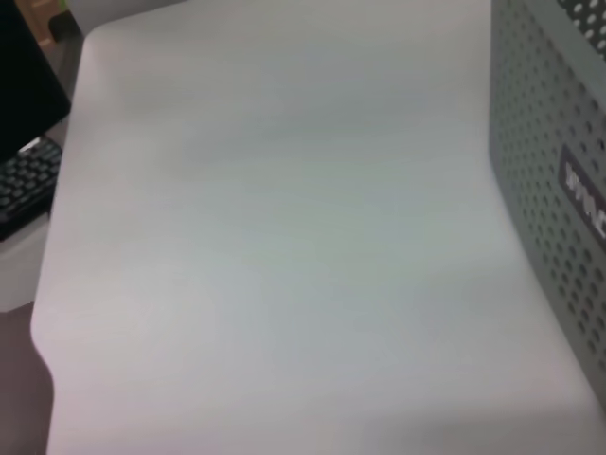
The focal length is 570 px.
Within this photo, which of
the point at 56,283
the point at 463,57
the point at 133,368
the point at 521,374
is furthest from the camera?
the point at 463,57

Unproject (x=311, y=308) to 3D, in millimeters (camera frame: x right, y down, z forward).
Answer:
(1, 46, 339)

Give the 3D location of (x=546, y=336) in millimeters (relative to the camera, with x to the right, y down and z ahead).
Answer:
(123, 54, 300)

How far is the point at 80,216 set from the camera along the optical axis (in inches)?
17.08

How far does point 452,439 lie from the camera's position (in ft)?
0.906

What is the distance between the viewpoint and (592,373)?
0.270 meters

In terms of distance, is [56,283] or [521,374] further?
[56,283]

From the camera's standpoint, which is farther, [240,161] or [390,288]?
[240,161]

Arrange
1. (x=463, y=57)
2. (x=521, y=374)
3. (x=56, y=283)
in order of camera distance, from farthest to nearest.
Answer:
(x=463, y=57) → (x=56, y=283) → (x=521, y=374)

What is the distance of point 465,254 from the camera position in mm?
343

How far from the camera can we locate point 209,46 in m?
0.555

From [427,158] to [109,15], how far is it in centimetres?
43.1

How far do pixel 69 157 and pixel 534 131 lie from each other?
0.374 m

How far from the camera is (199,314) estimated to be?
13.91 inches

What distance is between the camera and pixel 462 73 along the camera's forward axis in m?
0.454

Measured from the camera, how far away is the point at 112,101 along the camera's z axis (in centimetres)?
52.7

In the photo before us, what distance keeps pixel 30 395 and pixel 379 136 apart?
17.73 inches

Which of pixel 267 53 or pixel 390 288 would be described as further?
pixel 267 53

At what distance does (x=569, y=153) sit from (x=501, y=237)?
0.119 m

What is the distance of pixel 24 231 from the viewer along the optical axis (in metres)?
0.725

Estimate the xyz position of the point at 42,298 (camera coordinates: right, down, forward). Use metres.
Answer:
(-0.179, 0.045, 0.388)

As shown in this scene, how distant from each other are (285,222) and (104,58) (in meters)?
0.316

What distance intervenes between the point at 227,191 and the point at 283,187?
42 mm
